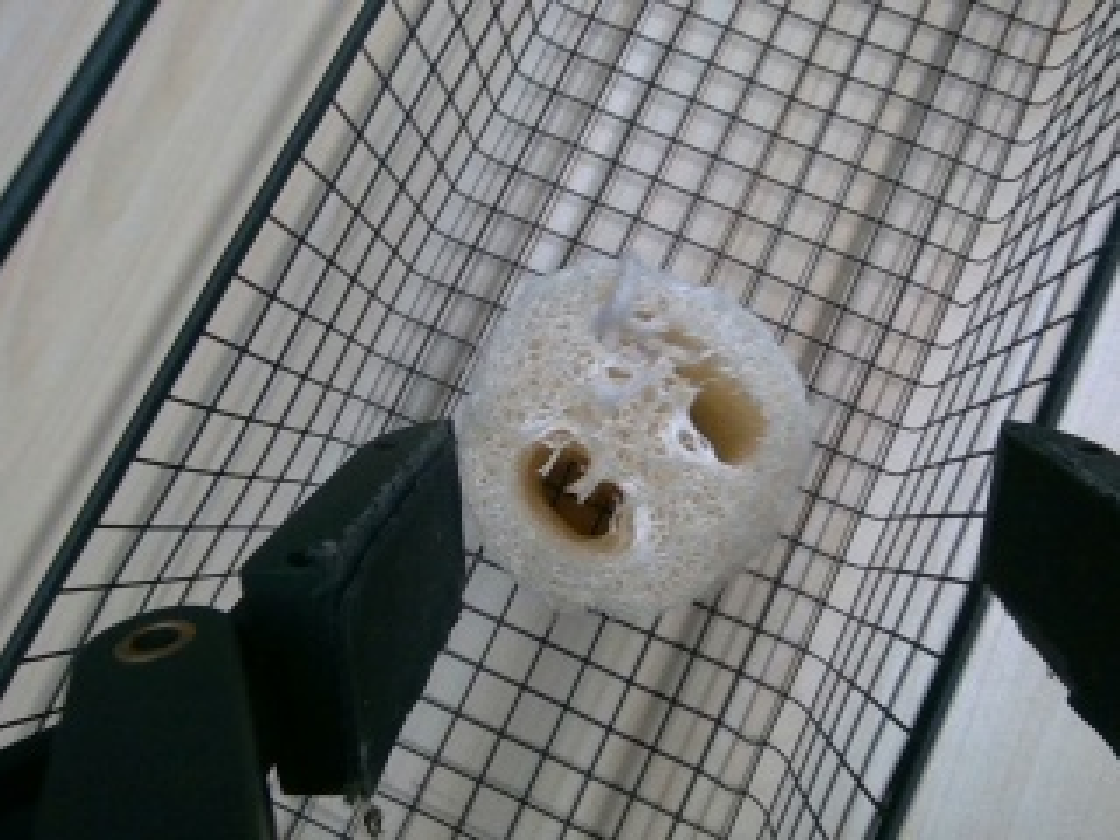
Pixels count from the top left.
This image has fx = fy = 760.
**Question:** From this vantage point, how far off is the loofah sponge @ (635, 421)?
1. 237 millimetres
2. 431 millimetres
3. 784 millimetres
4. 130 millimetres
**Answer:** 4

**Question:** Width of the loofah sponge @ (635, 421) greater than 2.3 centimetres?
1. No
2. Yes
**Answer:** 2

